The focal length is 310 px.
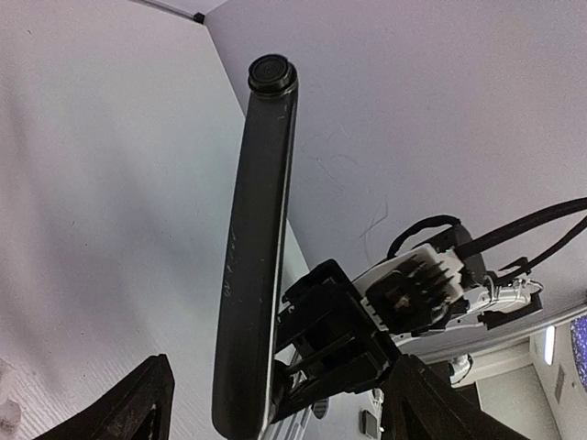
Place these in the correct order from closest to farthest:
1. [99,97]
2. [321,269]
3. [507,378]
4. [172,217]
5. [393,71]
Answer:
[321,269] → [99,97] → [172,217] → [393,71] → [507,378]

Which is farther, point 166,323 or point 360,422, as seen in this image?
point 360,422

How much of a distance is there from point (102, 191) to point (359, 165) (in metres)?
0.520

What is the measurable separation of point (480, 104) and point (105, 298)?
0.715 meters

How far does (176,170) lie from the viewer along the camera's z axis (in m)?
0.415

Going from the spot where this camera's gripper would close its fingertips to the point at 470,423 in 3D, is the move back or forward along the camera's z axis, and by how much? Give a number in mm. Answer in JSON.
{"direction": "back", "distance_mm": 42}

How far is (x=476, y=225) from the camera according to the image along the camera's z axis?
61.6 cm

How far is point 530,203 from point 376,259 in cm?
39.8

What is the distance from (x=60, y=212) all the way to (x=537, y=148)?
2.708ft

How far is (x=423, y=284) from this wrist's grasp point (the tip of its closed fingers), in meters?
0.099

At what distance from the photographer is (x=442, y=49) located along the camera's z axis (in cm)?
52.8

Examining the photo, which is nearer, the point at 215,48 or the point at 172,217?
the point at 172,217

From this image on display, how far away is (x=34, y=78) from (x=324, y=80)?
1.790 ft

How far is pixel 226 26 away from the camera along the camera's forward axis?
646 mm

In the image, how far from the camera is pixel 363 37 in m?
0.572

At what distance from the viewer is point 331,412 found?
58.8cm

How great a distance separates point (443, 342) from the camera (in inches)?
28.73

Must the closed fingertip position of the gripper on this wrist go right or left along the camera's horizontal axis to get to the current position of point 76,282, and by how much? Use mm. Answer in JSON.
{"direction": "left", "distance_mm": 191}

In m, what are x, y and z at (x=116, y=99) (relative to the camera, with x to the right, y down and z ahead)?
(-0.215, -0.146, 0.340)

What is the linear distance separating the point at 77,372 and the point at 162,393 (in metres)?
0.199

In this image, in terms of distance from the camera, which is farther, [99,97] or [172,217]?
[172,217]

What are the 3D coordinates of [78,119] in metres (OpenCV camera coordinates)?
(-0.227, -0.104, 0.280)

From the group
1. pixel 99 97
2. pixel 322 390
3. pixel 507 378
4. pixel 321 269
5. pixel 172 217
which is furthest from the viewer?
pixel 507 378

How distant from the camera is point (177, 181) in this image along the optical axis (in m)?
0.411

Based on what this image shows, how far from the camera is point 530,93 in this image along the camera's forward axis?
49.0 centimetres

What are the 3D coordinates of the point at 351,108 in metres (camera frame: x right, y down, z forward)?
(0.140, -0.225, 0.629)

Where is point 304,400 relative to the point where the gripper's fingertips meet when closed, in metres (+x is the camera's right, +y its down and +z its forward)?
(0.011, 0.063, 0.076)
